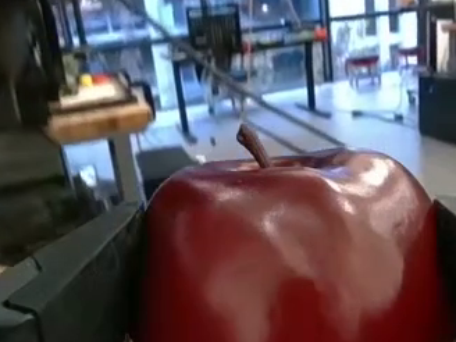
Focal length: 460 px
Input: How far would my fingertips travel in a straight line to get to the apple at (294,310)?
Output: 3.3 centimetres.
